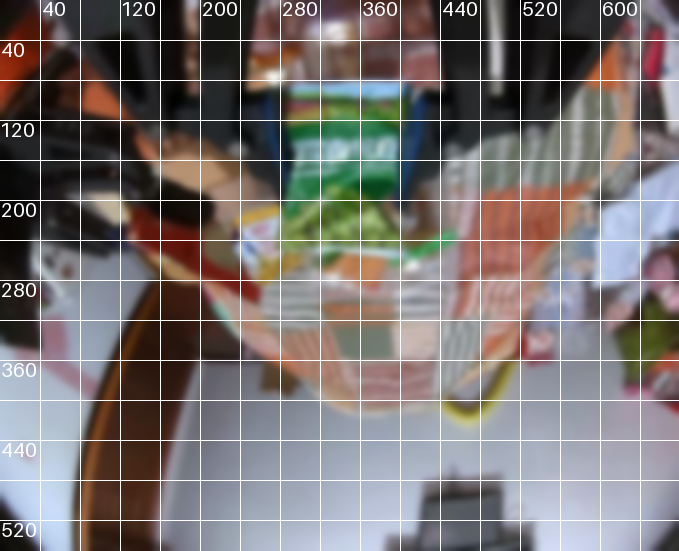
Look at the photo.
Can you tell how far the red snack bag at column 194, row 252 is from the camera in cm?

About 12 cm.

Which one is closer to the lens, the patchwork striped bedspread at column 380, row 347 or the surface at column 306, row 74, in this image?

The surface at column 306, row 74.

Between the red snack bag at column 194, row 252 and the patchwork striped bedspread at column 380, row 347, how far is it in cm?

About 45 cm.

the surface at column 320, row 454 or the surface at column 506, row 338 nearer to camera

The surface at column 506, row 338.

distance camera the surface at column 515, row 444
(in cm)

About 101 cm.

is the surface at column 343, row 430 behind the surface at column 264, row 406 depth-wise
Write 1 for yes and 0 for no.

0

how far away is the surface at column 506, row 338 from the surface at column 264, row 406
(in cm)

About 166 cm.

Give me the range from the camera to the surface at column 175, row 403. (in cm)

About 182 cm.

